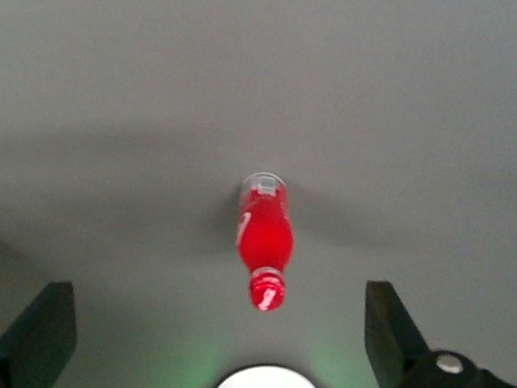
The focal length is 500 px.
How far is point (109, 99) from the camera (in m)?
0.515
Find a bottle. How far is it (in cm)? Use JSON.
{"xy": [262, 236], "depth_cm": 41.2}
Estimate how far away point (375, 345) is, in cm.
12.8
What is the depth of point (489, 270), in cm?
58.5
